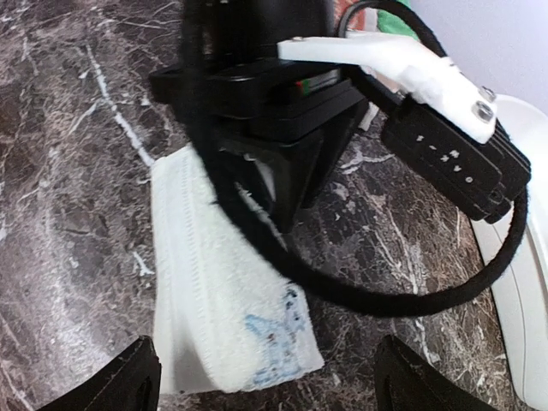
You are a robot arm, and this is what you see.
the towel at (215,290) ↔ the point at (146,272) distance	7 centimeters
depth reading for the point at (256,297)	12 centimeters
farther one between the towel at (215,290) and the point at (146,272)	The point at (146,272)
the point at (139,203) camera range	18 centimeters
viewer distance to the point at (220,59)	11 centimeters
nearest to cam (the point at (475,163)|the point at (99,171))	The point at (475,163)
the point at (179,345) distance to camera	11 centimeters
the point at (179,345) / the point at (475,163) distance	13 centimeters
